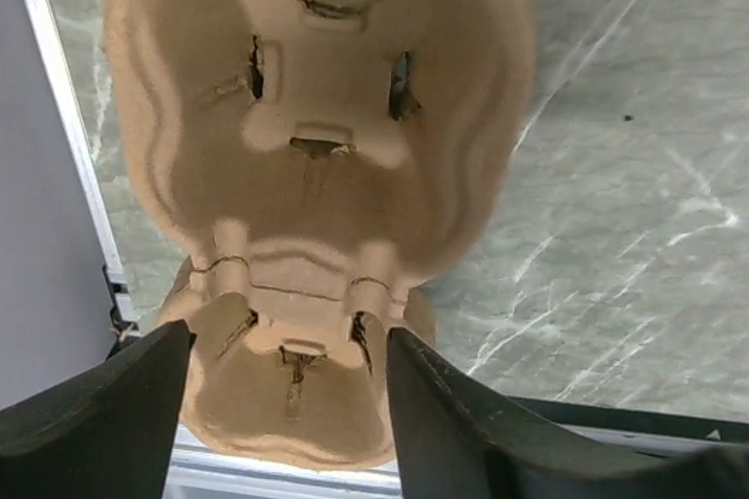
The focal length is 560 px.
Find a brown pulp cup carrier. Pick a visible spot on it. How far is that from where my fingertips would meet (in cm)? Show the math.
Where the fingertips would meet: at (285, 334), depth ≈ 14.9 cm
Brown pulp cup carrier: at (324, 78), depth ≈ 17.7 cm
Forward = object depth - fingertip depth = 17.7 - 14.9 = 2.8 cm
Right of the fingertips ≈ 1.1 cm
Down from the fingertips ≈ -7.8 cm
Distance = sqrt(forward^2 + right^2 + down^2) = sqrt(2.8^2 + 1.1^2 + (-7.8)^2) = 8.4 cm
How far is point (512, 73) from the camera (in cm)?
12.9
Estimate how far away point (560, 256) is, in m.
0.23
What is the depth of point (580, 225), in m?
0.22
